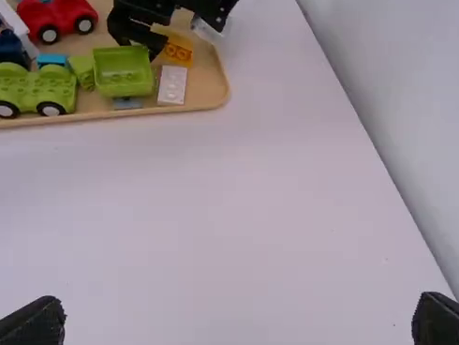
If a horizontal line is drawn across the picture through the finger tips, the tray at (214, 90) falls above it.
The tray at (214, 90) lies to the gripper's left.
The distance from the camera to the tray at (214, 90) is 49.3 centimeters.
